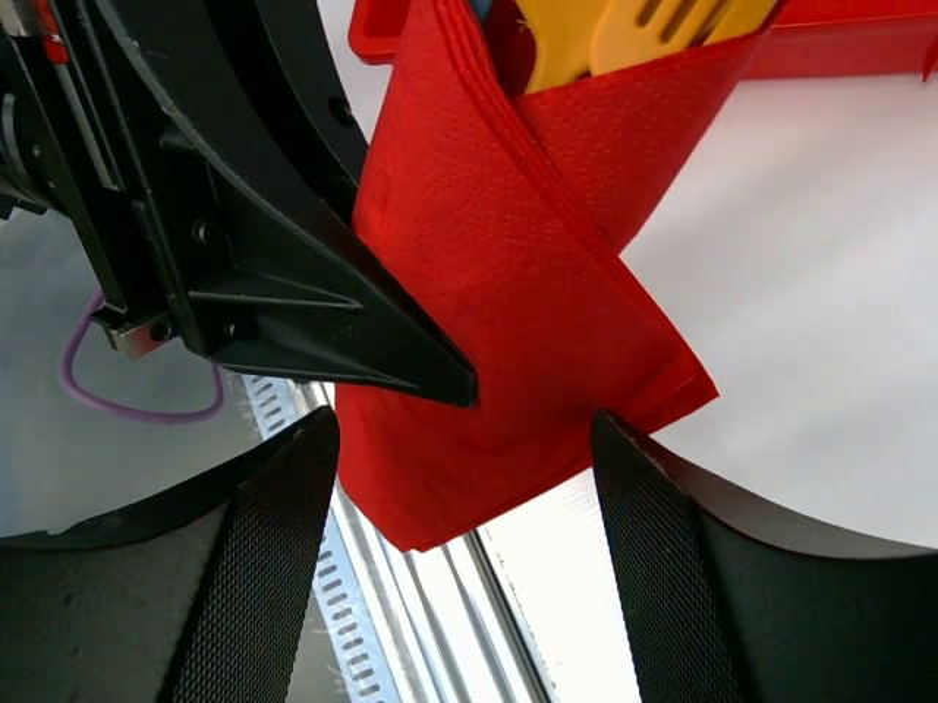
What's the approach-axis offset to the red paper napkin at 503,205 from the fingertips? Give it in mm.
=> Depth-wise, along the approach, the red paper napkin at 503,205 lies in front of the fingers by 9 mm.
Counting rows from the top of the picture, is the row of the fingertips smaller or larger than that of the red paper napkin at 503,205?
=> The row number is larger for the fingertips.
